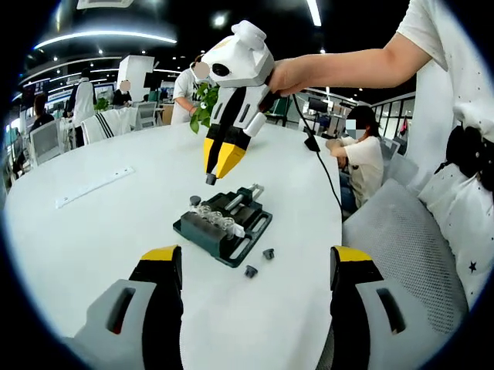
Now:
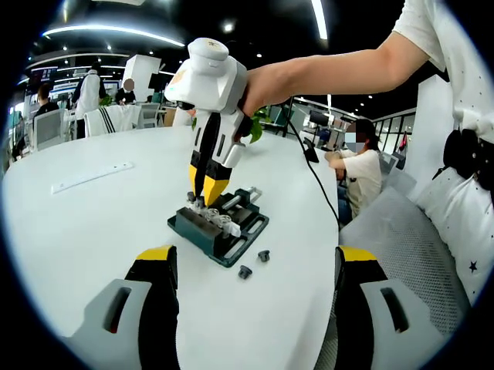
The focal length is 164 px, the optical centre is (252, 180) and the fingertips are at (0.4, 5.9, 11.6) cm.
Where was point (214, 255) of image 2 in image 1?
[220, 257]
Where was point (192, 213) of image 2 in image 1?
[196, 217]
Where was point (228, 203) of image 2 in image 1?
[231, 203]
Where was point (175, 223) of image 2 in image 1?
[180, 227]
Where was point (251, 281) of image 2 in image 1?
[256, 280]
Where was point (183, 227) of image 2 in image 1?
[188, 230]
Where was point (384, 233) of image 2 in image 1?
[386, 228]
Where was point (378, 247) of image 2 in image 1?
[380, 241]
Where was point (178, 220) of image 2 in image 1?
[183, 225]
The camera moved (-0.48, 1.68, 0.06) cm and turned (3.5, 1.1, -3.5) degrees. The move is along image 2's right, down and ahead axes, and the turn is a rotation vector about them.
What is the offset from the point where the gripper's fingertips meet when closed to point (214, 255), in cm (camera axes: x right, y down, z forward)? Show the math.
In image 1: (220, 257)
Lens distortion: small
With the camera's turn undone = (220, 257) rotated by (-3.5, -1.1, 3.5) degrees = (211, 268)
Disparity in y = 268 - 255 = 13 px
Pixels from centre = 268 - 180 = 88 px
Depth = (focal length * move down - pixels from centre * move ahead) / disparity = (164 * 1.68 - 88 * 0.06) / 13 = (275.52 - 5.28) / 13 = 270.24 / 13 = 20.8 cm
Right of the camera ~ -5.4 cm
Down from the camera ~ 10.6 cm
From the fingertips = (right, down, depth) - fingertips = (-5.4, 10.6, 20.8) - (0.4, 5.9, 11.6) = (-5.8, 4.7, 9.2) cm
Is that point where the fingertips would close? no
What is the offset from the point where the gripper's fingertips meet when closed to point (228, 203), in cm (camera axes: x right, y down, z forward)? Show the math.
In image 1: (231, 203)
Lens distortion: small
With the camera's turn undone = (231, 203) rotated by (-3.5, -1.1, 3.5) degrees = (226, 212)
Disparity in y = 212 - 203 = 9 px, too small to triangulate
Depth by eye ~ 29.4 cm
Right of the camera ~ -4.3 cm
Down from the camera ~ 4.4 cm
From the fingertips = (right, down, depth) - fingertips = (-4.3, 4.4, 29.4) - (0.4, 5.9, 11.6) = (-4.7, -1.5, 17.8) cm
Is that point where the fingertips would close? no
